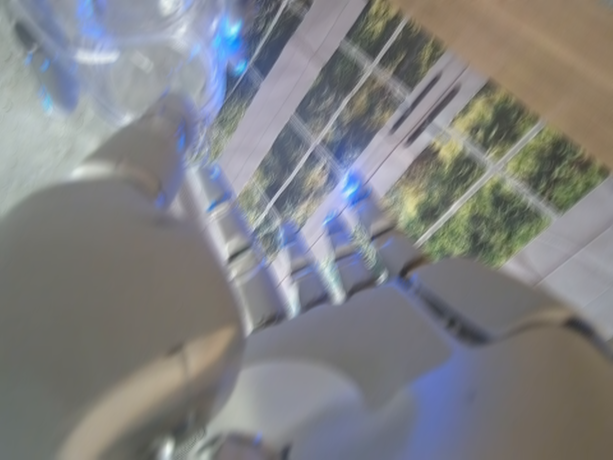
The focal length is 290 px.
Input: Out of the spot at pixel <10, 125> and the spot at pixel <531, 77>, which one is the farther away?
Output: spot at pixel <10, 125>
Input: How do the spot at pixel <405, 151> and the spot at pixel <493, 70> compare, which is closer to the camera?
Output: spot at pixel <493, 70>
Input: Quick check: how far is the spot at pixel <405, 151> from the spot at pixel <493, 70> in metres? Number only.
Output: 0.177
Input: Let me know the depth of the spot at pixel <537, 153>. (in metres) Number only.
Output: 0.459
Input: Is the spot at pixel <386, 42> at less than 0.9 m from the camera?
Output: Yes
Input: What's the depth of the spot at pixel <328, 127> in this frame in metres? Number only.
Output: 0.682
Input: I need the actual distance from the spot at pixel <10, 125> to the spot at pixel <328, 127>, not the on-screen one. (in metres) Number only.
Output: 0.846
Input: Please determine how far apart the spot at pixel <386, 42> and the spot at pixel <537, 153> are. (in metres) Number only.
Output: 0.365
